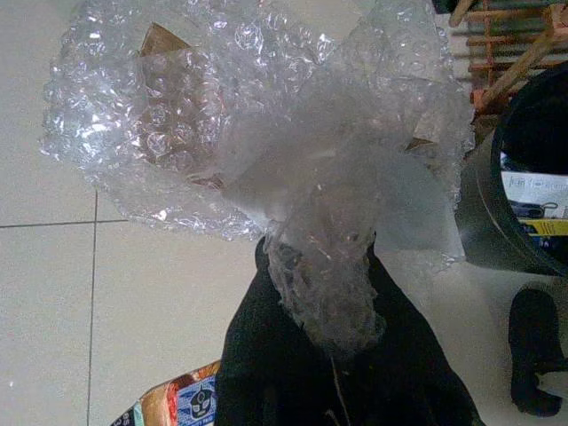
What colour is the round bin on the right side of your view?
The bin is black.

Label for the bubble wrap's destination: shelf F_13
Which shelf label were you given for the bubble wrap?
The bubble wrap should go to shelf F_13.

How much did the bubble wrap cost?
Can't tell from the photo.

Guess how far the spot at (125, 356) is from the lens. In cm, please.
65.3

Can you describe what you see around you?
I'm looking down at a pale tiled floor with a large heap of clear bubble wrap spread over it. A dark container with some packaged items inside stands on the right, next to a wooden rack. Part of a colourful printed package shows at the bottom edge.

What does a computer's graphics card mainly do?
It processes and renders the images that are shown on the display.

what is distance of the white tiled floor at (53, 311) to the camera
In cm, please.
67.5

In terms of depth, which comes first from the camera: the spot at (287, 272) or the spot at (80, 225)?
spot at (287, 272)

